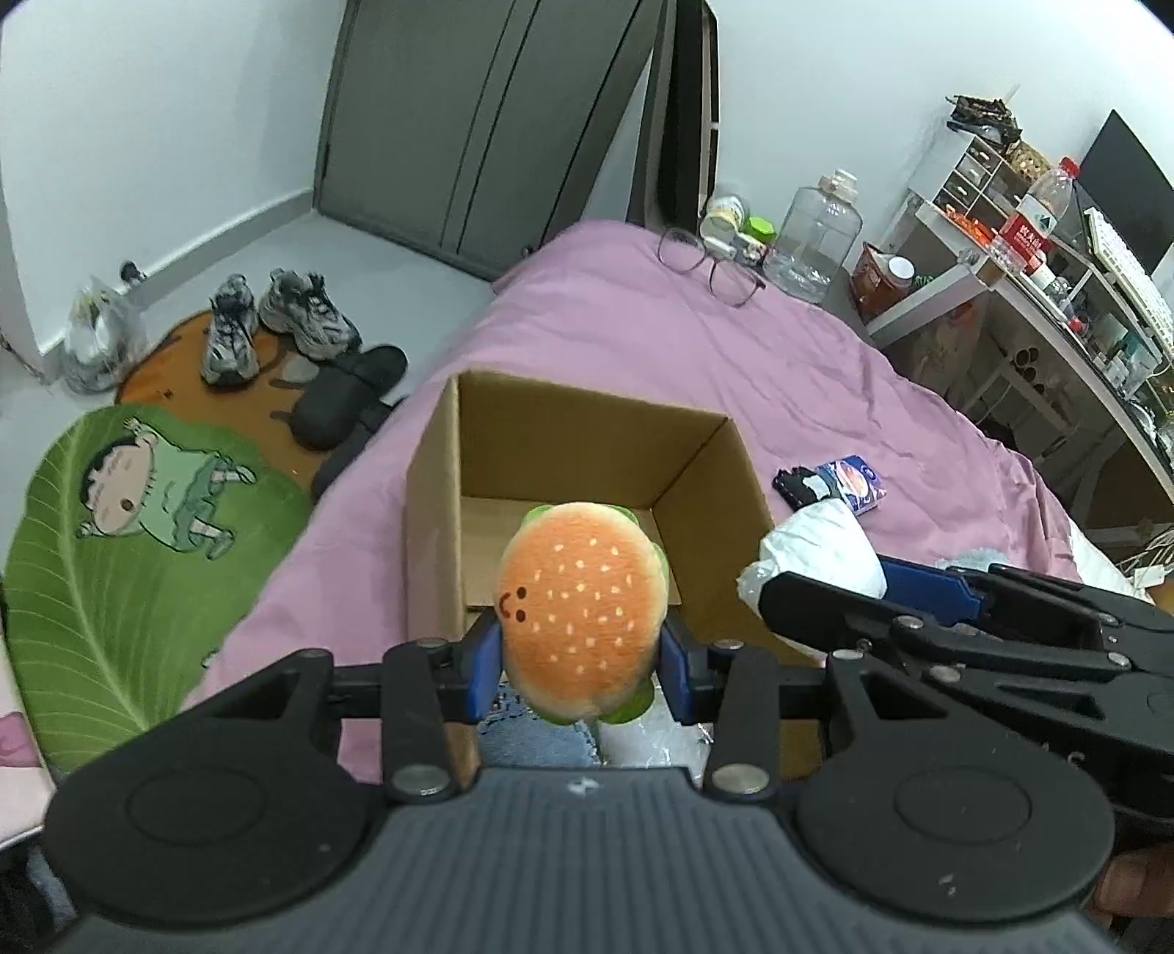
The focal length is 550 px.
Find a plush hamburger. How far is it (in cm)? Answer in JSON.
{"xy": [580, 577], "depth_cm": 13.2}
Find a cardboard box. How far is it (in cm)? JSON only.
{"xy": [507, 445], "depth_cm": 28.9}
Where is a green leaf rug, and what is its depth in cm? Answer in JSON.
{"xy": [152, 531], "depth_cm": 64.3}
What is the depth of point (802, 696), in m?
0.09
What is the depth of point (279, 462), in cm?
80.4
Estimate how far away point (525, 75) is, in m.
0.96
